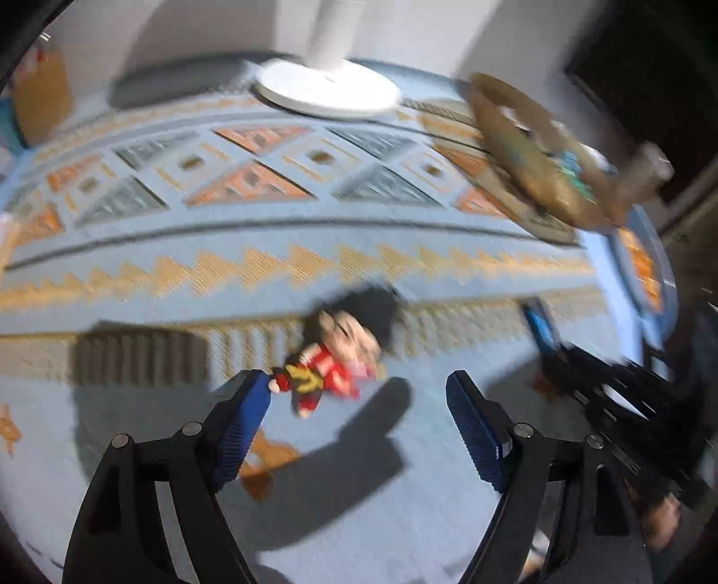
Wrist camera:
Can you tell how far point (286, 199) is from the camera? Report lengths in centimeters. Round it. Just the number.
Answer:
16
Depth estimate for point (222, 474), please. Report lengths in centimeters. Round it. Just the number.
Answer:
6
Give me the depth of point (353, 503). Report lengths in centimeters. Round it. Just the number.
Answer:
11
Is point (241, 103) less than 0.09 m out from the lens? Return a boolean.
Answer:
false
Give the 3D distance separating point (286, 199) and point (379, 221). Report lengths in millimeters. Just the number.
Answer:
62
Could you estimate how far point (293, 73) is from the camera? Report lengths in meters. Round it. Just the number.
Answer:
0.21
